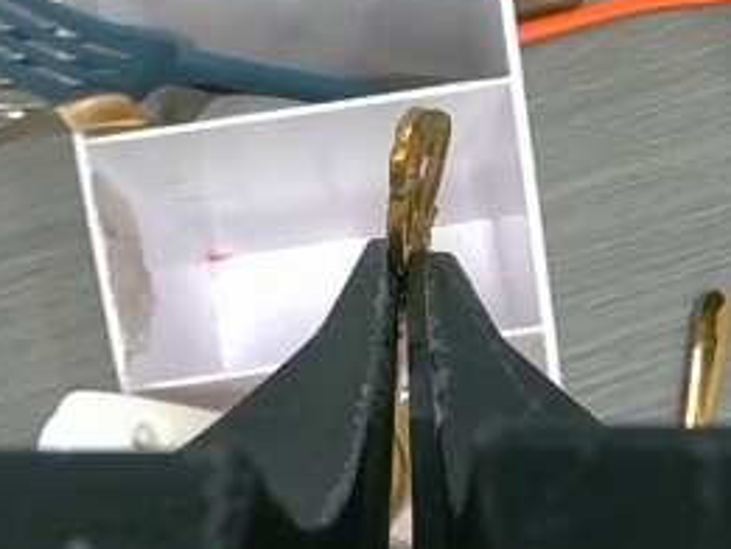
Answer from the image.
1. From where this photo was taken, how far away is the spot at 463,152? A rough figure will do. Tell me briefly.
Its depth is about 27 cm.
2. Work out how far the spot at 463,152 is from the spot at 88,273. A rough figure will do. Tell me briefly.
Around 14 cm, point to point.
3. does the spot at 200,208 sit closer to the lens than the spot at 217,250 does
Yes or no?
Yes.
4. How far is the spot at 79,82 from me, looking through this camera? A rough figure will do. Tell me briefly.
Approximately 22 cm.
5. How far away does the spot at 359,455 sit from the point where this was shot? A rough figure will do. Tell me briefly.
Approximately 8 cm.
